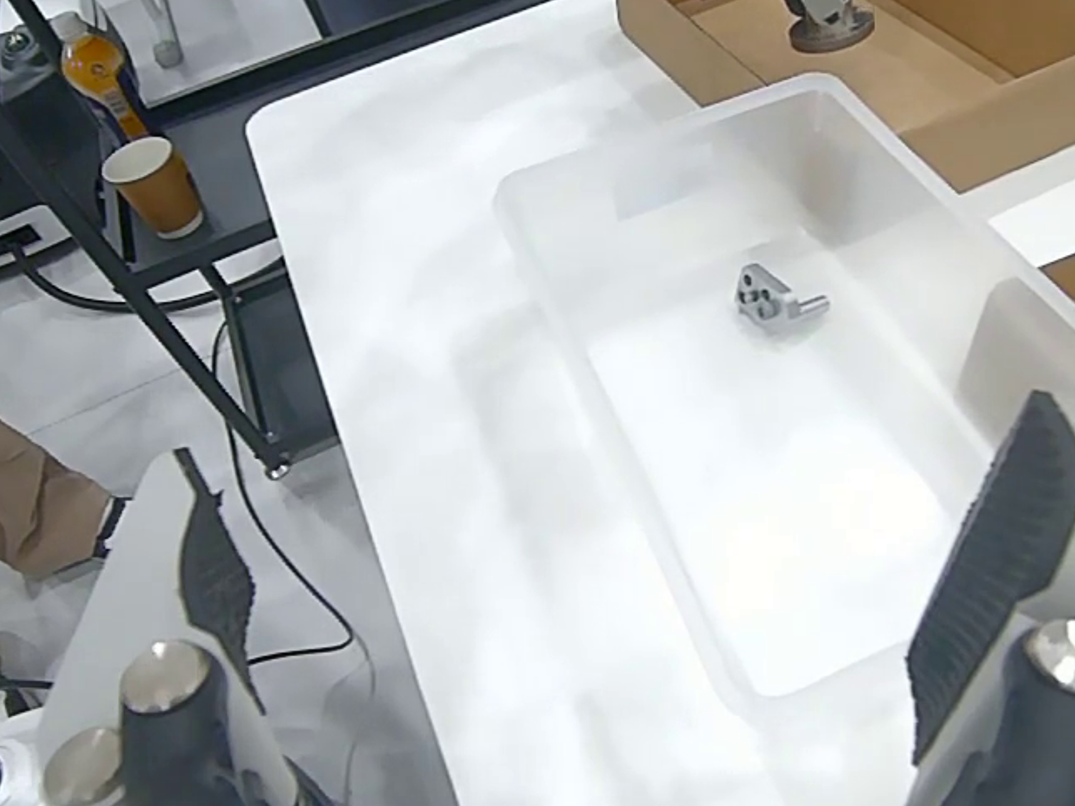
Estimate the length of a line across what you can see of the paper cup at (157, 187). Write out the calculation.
Actual span ≈ 11.9 cm
Opposite edges: (127, 144), (190, 234)
Span in pixels = √((190 − 127)² + (234 − 144)²) = 110 px
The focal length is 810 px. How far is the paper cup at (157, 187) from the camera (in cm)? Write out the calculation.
Depth = focal length × actual span / span in pixels = 810 × 11.9 / 110 = 87.6 cm
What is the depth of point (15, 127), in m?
0.734
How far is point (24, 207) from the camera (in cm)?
144.1
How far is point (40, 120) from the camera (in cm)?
131.6
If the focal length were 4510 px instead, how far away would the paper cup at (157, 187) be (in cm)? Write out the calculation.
Depth = focal length × actual span / span in pixels = 4510 × 11.9 / 110 = 487.9 cm
